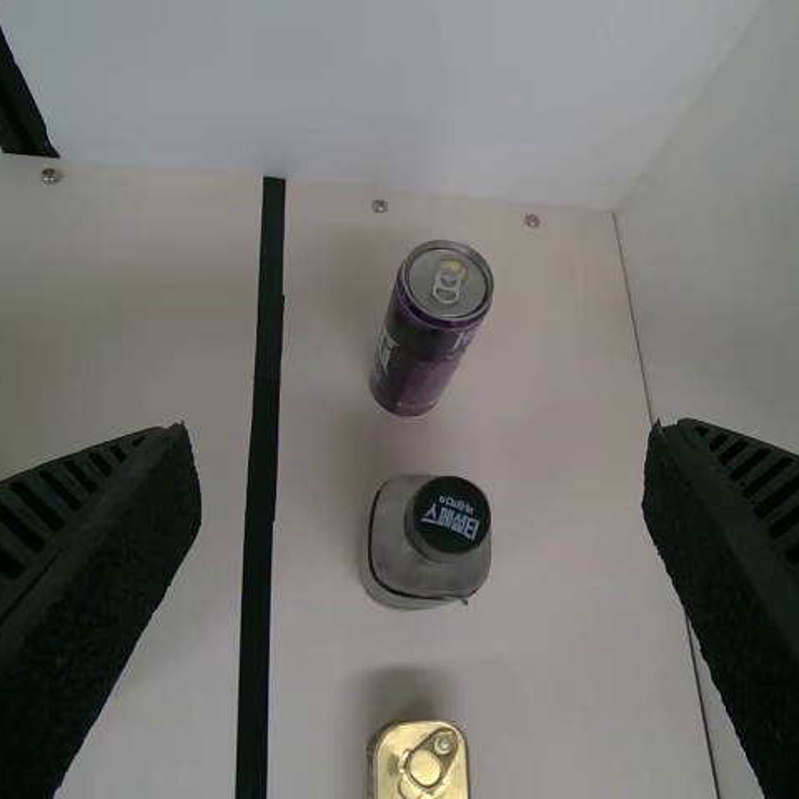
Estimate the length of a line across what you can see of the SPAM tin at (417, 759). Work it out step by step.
Real size ≈ 5.8 cm
Opposite edges: (368, 759), (468, 759)
Size in pixels = 468 − 368 = 100 px
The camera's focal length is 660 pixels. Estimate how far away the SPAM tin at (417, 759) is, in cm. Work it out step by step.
Distance from the camera = focal length × real size / size in pixels = 660 × 5.8 / 100 = 38.3 cm
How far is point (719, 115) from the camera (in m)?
0.477
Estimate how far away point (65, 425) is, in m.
0.438
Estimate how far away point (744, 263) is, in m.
0.454
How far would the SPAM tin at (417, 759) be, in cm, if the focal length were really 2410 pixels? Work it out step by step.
Distance from the camera = focal length × real size / size in pixels = 2410 × 5.8 / 100 = 139.8 cm
